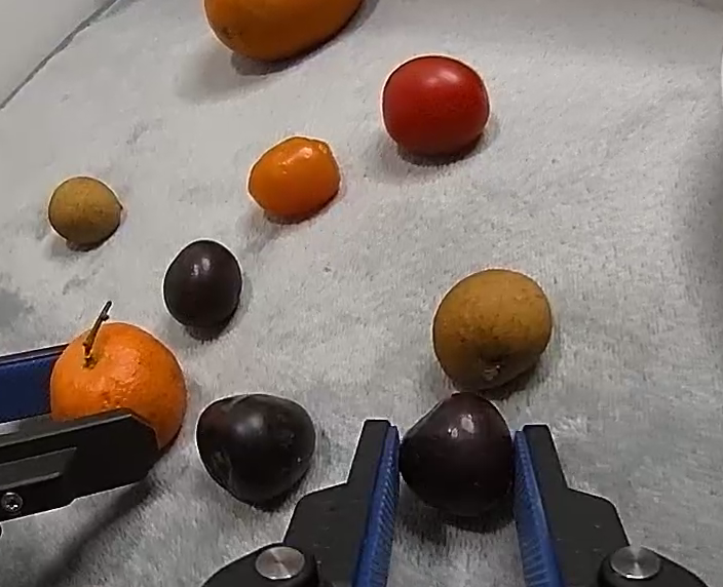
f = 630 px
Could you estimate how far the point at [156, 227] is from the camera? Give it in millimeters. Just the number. 222
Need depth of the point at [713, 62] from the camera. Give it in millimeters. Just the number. 176
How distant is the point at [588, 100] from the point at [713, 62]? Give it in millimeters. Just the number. 47
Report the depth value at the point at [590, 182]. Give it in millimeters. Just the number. 165
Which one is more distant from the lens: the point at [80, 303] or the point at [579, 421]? point at [80, 303]
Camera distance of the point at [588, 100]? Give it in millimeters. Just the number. 185
